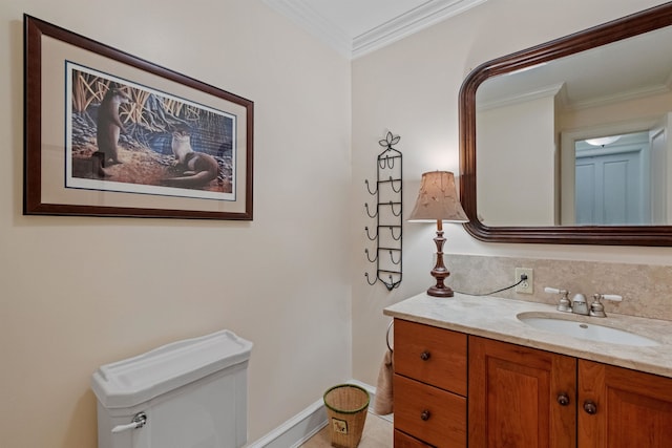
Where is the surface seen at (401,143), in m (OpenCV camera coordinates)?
(0.42, -0.52, 1.99)

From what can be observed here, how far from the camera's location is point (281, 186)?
1746 millimetres

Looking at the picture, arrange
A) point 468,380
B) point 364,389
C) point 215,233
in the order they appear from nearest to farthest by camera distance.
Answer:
1. point 468,380
2. point 215,233
3. point 364,389

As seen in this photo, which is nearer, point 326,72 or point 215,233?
point 215,233

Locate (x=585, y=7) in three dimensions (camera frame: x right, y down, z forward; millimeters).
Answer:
(1122, -974, 1389)

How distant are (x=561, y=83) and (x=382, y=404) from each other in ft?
5.89

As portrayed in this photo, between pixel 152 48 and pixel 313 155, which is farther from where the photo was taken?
pixel 313 155

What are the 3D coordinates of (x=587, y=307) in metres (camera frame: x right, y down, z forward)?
(1.06, 0.35, 1.30)

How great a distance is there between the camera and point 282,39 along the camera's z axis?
175 cm

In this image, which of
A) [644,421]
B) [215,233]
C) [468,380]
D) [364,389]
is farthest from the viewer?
[364,389]

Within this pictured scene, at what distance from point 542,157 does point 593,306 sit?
707mm

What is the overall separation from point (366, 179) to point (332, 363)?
50.1 inches

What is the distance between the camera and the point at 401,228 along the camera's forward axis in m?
1.99

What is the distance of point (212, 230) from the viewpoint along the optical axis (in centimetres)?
142

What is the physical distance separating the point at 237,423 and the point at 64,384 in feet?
2.01

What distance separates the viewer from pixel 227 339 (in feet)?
4.49

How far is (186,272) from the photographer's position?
4.35 feet

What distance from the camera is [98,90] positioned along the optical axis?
1074mm

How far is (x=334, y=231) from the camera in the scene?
2102mm

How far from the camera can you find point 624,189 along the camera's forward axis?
1319 mm

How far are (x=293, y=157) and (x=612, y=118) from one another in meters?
1.54

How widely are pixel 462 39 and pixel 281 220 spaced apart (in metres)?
1.45

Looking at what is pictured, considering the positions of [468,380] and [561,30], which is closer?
[468,380]
